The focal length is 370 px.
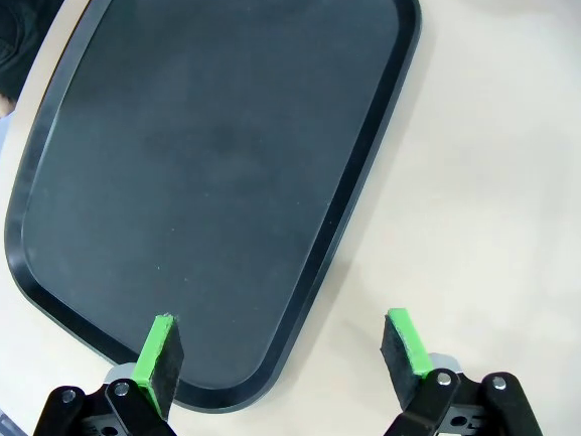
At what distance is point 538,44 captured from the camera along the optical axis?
0.664 feet

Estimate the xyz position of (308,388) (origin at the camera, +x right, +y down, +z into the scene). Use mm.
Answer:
(13, 114, 227)

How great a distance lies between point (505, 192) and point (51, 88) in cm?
35.7

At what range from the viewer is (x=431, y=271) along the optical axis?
0.708 ft

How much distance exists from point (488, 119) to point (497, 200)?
5.4cm

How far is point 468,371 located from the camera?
0.21 m

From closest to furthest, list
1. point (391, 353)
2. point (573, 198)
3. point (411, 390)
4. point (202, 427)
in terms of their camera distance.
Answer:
1. point (411, 390)
2. point (391, 353)
3. point (573, 198)
4. point (202, 427)

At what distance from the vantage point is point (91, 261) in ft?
0.82

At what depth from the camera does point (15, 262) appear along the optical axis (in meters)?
0.26

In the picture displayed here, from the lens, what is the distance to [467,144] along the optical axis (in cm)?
21.2

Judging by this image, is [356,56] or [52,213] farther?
[52,213]

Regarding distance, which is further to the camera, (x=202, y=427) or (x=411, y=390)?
(x=202, y=427)

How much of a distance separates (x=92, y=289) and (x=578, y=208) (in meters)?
0.36

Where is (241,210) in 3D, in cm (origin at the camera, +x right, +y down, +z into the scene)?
(-3.1, -0.5, 23.1)

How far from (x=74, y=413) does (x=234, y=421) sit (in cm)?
18.4

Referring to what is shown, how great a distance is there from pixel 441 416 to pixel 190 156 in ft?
0.70

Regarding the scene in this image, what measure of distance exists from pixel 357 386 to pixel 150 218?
18.2 centimetres

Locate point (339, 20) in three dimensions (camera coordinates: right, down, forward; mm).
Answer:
(34, -134, 223)

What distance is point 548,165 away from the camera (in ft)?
0.67

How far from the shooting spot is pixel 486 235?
0.21 m

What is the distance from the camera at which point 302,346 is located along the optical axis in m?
0.23

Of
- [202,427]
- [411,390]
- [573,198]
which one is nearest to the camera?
[411,390]
